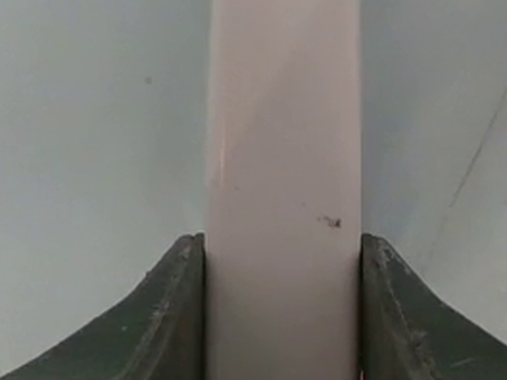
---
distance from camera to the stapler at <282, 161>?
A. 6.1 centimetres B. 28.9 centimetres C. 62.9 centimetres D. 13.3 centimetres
D
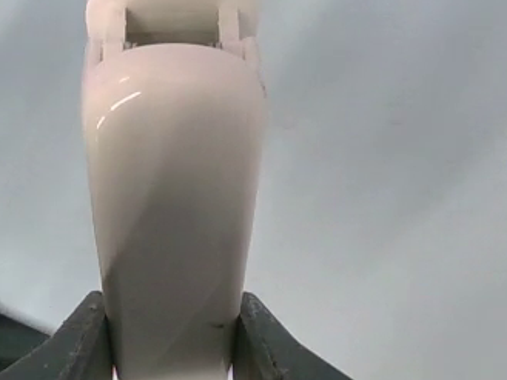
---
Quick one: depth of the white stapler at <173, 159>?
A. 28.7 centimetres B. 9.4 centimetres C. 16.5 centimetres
B
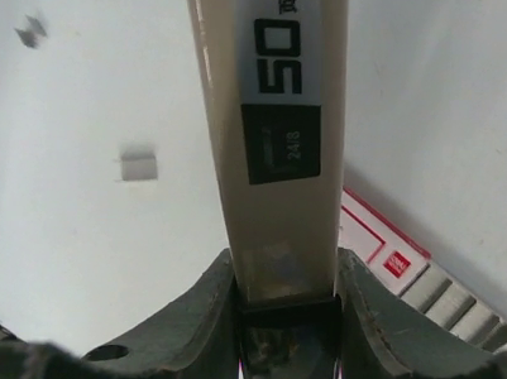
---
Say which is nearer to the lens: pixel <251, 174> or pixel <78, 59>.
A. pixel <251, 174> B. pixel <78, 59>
A
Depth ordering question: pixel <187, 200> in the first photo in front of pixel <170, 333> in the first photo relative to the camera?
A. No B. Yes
A
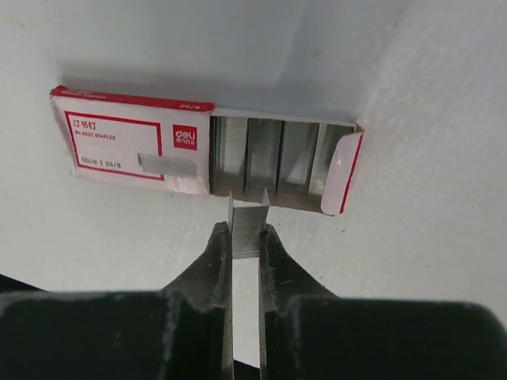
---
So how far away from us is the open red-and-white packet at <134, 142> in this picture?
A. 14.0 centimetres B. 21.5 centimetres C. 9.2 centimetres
A
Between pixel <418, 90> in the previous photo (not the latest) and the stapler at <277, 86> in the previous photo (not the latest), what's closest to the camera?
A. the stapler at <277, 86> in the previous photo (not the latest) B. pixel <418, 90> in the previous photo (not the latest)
A
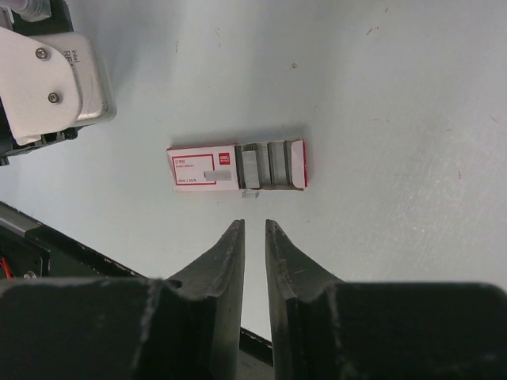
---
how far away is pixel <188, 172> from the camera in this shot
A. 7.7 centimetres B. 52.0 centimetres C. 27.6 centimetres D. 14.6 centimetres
C
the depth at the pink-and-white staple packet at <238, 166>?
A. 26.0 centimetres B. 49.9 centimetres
A
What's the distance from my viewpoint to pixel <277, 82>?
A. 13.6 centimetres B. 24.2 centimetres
B
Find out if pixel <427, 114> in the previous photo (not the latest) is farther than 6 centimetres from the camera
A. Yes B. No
A
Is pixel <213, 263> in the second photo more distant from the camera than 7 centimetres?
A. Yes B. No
A
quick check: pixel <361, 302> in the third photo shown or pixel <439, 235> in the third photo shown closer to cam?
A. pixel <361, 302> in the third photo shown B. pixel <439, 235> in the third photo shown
A
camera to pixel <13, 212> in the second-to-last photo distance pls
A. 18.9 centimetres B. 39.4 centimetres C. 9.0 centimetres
A
